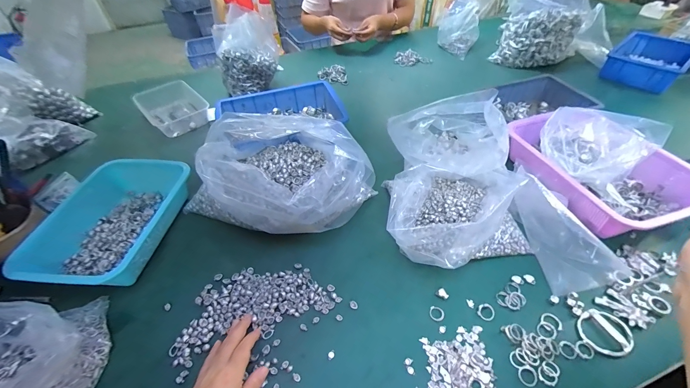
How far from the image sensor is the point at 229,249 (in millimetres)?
530

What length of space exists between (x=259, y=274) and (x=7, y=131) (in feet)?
2.960

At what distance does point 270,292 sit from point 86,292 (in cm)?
30.5

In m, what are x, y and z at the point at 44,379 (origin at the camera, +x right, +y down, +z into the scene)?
(-0.373, 0.230, 0.359)

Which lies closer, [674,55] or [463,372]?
[463,372]

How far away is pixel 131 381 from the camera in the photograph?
39.9 centimetres

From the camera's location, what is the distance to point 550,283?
1.495 feet

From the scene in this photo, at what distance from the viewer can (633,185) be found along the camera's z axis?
0.554 meters

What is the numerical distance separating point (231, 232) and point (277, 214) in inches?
4.75

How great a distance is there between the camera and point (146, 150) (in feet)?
3.103

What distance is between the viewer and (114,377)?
1.330ft

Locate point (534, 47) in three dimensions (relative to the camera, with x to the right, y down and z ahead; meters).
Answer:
(0.591, -0.458, 0.905)

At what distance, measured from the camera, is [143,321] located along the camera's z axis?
459 mm

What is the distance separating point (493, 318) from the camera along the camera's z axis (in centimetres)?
42.5

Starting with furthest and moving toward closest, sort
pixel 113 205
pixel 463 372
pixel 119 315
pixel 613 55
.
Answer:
1. pixel 613 55
2. pixel 113 205
3. pixel 119 315
4. pixel 463 372

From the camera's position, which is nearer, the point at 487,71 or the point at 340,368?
the point at 340,368

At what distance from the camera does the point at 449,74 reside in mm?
965

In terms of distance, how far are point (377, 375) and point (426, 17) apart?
2.634m

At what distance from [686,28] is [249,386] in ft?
4.837

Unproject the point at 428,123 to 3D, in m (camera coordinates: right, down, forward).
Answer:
(0.175, -0.148, 0.605)

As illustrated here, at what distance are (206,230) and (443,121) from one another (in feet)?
1.724

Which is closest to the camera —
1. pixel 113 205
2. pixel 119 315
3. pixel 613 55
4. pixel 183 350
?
pixel 183 350
